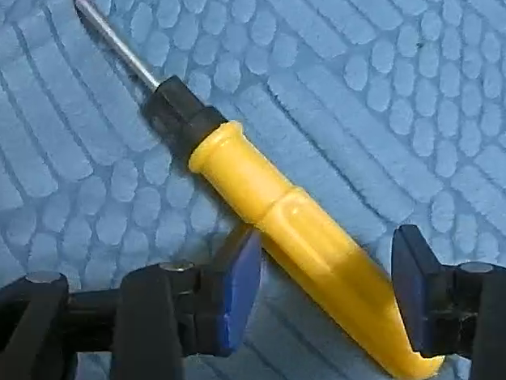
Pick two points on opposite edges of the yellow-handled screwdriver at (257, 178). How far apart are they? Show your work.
Real span ≈ 1.7 cm
Opposite edges: (230, 206), (273, 164)
Span in the image = √((273 − 230)² + (206 − 164)²) = 60 px
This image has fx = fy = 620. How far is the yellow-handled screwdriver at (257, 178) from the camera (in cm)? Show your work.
Distance = focal length × real span ÷ span in the image = 620 × 1.7 ÷ 60 = 17.6 cm
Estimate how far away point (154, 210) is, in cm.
18.2
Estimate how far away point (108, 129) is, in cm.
19.0
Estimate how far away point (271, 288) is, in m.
0.180
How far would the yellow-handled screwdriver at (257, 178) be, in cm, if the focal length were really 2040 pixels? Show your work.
Distance = focal length × real span ÷ span in the image = 2040 × 1.7 ÷ 60 = 57.8 cm
